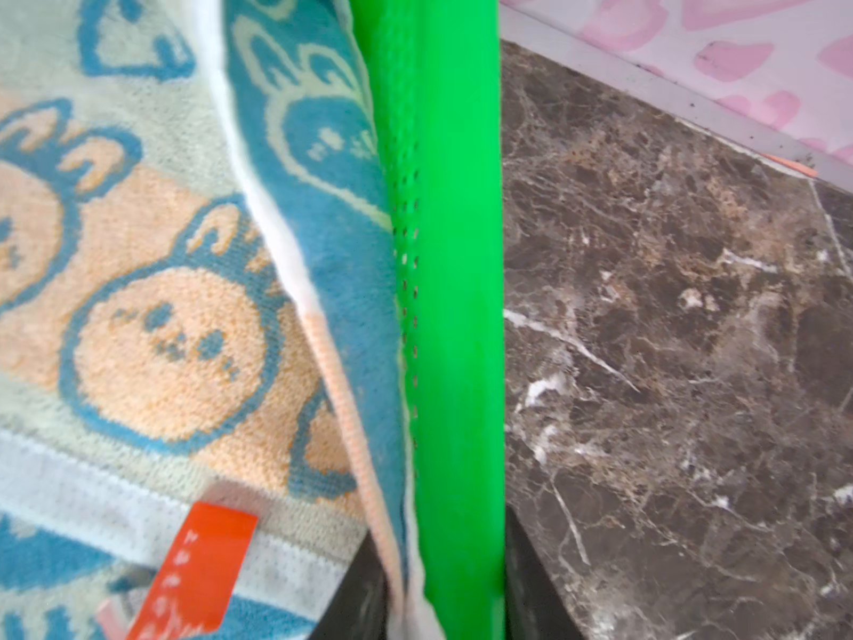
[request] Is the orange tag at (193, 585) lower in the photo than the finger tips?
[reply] Yes.
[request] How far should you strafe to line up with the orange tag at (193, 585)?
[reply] Left by 5.6 cm.
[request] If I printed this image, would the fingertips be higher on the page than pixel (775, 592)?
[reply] Yes.
